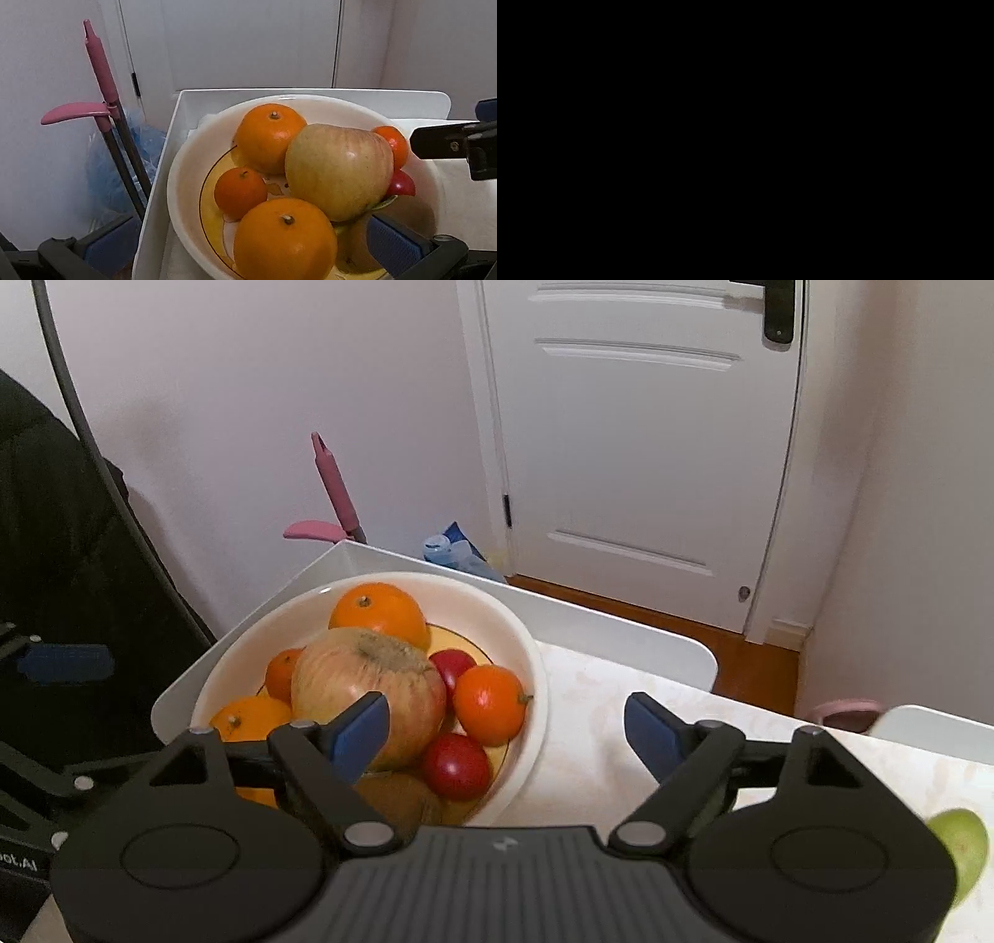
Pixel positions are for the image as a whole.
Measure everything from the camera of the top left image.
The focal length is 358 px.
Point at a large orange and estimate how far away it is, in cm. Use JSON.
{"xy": [285, 248], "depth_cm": 18.5}
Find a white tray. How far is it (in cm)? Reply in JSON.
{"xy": [162, 188], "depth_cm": 24.3}
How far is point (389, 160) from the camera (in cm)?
22.5
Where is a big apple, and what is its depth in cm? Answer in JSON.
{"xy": [338, 171], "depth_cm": 21.5}
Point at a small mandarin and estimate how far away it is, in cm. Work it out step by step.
Location: (241, 192)
Edge pixels: (218, 207), (260, 174)
Span in pixels = √((260 - 218)² + (207 - 174)²) = 53 px
True span ≈ 3.7 cm
Distance = focal length × true span / span in pixels = 358 × 3.7 / 53 = 25.0 cm
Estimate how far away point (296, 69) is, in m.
1.313
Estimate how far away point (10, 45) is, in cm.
64.5
